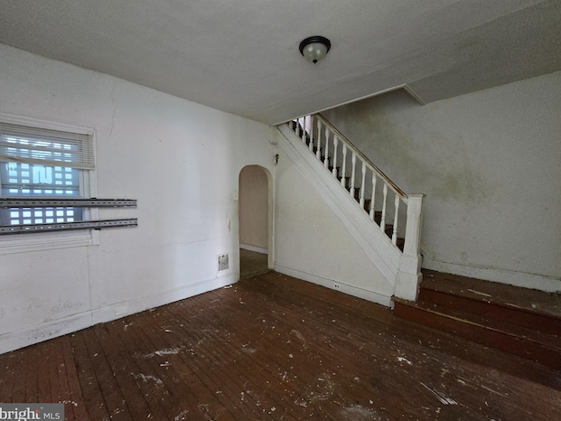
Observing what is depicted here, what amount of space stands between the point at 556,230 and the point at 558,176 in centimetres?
66

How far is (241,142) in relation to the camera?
3905 mm

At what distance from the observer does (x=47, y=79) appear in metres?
2.25

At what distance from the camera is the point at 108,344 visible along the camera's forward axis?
2293 mm

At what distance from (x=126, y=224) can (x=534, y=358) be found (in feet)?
14.8

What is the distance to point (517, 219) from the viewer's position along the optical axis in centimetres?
293

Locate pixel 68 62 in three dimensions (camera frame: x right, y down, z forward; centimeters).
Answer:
(-219, -153, 234)

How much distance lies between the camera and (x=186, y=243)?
3.35 metres

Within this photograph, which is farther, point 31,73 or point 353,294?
point 353,294

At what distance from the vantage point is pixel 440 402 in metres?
1.66

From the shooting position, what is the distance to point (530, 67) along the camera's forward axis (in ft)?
8.13

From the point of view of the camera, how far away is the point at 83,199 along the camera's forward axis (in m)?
2.47

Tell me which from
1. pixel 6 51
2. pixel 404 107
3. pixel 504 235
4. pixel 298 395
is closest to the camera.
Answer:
pixel 298 395

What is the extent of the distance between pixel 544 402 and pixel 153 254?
4.00 meters

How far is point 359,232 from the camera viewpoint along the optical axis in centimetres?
340

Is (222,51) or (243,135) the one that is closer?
(222,51)

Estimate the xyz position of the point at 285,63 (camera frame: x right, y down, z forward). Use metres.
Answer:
(0.05, -1.47, 2.25)

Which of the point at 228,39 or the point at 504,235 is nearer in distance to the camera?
the point at 228,39

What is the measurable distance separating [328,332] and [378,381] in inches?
29.8

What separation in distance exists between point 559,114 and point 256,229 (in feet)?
18.2

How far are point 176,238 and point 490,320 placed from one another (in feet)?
13.0

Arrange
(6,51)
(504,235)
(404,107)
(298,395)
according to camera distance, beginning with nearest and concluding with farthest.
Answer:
1. (298,395)
2. (6,51)
3. (504,235)
4. (404,107)

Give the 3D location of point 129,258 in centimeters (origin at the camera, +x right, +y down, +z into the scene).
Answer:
(-188, 60, 282)
